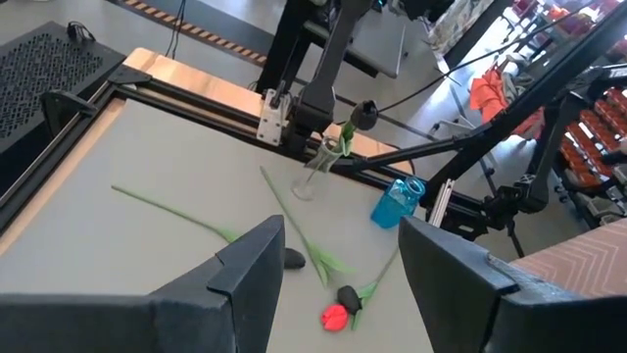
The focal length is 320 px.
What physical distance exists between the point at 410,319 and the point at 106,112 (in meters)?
0.672

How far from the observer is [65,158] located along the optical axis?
490 millimetres

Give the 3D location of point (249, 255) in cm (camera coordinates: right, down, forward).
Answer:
(-1.6, 1.8, 7.6)

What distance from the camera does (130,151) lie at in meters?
0.544

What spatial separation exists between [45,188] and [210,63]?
1895 mm

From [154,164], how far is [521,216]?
2867mm

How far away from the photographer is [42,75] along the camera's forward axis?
87.8 centimetres

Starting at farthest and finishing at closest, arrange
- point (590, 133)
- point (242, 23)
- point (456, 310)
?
point (590, 133) → point (242, 23) → point (456, 310)

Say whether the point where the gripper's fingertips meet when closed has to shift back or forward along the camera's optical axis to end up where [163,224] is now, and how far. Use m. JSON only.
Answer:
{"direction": "forward", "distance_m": 0.385}

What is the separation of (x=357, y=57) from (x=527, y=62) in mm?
2536

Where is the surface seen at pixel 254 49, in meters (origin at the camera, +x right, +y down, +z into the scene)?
(-0.484, -1.018, 2.476)

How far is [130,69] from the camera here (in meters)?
0.636

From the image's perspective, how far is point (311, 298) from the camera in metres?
0.522

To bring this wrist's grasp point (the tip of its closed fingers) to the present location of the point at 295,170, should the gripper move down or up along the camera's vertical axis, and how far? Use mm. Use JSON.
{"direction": "up", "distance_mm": 40}

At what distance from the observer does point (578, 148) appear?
3375 millimetres

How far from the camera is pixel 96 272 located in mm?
418

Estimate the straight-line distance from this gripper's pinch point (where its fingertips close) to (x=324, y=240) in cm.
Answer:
50.4

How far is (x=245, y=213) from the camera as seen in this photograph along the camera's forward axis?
0.566m

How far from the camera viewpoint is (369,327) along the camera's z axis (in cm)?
53.6

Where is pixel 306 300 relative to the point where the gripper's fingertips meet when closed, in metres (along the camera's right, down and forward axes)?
(-0.026, 0.177, 0.407)

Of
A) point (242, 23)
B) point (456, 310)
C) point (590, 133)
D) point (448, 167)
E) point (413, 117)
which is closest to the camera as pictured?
point (456, 310)

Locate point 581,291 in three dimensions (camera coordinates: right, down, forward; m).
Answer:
(1.477, 0.623, 1.750)

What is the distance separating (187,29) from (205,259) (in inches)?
88.99

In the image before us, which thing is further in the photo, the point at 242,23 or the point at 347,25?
the point at 242,23

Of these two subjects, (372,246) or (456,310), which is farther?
(372,246)

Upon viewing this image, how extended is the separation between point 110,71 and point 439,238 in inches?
47.01

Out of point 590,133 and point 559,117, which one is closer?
point 559,117
